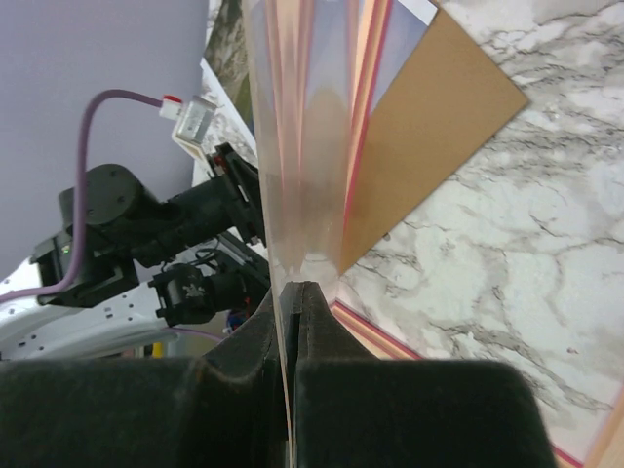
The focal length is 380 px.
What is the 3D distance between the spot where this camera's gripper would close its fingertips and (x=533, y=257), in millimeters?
248

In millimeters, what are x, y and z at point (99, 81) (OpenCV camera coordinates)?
(-374, -270, 659)

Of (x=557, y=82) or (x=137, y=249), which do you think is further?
(x=137, y=249)

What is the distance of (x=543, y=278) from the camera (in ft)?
1.01

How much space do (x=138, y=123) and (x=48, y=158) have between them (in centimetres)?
16.5

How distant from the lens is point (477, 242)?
1.140ft

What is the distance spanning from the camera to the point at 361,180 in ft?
1.44

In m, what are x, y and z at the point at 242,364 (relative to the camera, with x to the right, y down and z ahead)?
(-0.013, 0.023, 0.070)

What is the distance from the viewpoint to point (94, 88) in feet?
2.16

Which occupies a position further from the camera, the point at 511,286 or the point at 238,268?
the point at 238,268

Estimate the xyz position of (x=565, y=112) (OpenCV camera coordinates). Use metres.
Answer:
(0.190, -0.094, 0.287)

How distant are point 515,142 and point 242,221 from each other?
26.0cm

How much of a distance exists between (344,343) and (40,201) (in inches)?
30.28

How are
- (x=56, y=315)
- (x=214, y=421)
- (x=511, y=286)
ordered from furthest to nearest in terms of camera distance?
(x=56, y=315) → (x=511, y=286) → (x=214, y=421)

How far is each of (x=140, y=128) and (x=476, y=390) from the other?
813 millimetres

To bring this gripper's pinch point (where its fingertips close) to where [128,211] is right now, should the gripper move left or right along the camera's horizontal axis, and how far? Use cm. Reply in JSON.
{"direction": "left", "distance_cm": 15.1}

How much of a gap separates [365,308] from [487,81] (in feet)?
0.89

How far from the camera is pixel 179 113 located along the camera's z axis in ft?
1.20

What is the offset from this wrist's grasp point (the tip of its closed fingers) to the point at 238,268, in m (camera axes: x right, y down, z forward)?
(-0.124, 0.036, 0.505)

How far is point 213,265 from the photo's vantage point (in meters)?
0.70

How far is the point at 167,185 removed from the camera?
80.6 centimetres

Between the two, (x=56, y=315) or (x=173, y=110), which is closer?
(x=173, y=110)

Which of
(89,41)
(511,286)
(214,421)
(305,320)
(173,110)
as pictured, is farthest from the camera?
(89,41)

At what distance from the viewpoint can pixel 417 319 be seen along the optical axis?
1.324ft

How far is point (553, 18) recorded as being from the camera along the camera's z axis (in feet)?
0.94

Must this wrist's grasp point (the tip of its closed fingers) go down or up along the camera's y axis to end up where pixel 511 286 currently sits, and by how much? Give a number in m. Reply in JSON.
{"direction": "down", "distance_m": 0.023}

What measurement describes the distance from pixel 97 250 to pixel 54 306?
0.08 metres
